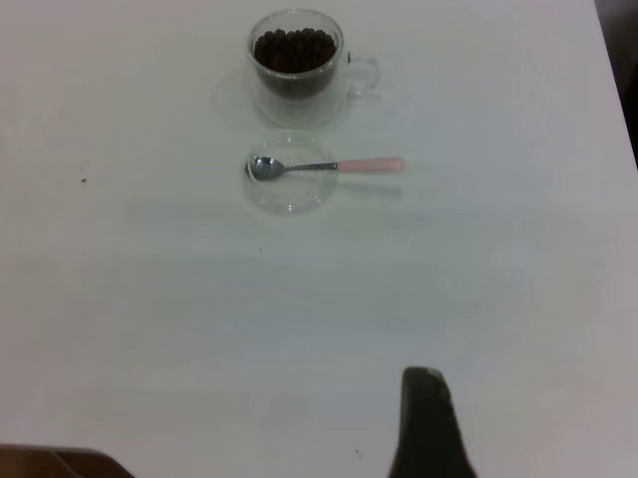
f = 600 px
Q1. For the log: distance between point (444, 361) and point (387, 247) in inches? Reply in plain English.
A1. Best guess: 4.3 in.

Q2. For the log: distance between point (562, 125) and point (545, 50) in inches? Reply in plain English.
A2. Best guess: 4.0 in.

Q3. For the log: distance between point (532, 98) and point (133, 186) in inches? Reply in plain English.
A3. Best guess: 15.6 in.

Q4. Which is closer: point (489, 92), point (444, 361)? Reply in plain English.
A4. I'd say point (444, 361).

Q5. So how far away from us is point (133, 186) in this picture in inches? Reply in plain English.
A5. About 22.2 in from the camera.

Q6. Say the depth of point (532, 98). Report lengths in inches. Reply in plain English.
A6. It's 23.8 in away.

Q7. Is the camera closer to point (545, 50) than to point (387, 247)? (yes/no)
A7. No

